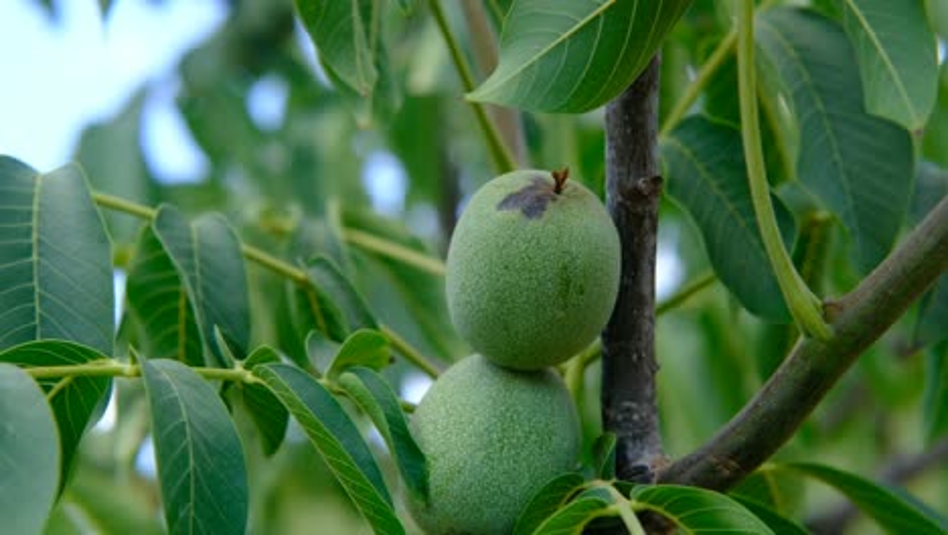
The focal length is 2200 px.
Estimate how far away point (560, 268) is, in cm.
53.4
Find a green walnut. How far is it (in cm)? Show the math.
Location: (533, 268)
Edges: (515, 367), (549, 173)
Size in the image = sqrt((549 - 515)^2 + (367 - 173)^2) = 197 px
Physical size ≈ 4.9 cm
Distance from the camera = focal length * physical size / size in the image = 2200 * 4.9 / 197 = 54.7 cm
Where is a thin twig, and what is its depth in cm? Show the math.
Location: (635, 276)
Edges: (630, 475), (655, 57)
Size in the image = sqrt((655 - 630)^2 + (475 - 57)^2) = 419 px
Physical size ≈ 10.6 cm
Distance from the camera = focal length * physical size / size in the image = 2200 * 10.6 / 419 = 55.7 cm
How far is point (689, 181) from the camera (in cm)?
62.1
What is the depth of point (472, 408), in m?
0.549
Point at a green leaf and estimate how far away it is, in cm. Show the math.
Location: (839, 130)
Edges: (786, 9), (890, 248)
Size in the image = sqrt((890 - 786)^2 + (248 - 9)^2) = 261 px
Physical size ≈ 7.2 cm
Distance from the camera = focal length * physical size / size in the image = 2200 * 7.2 / 261 = 60.7 cm
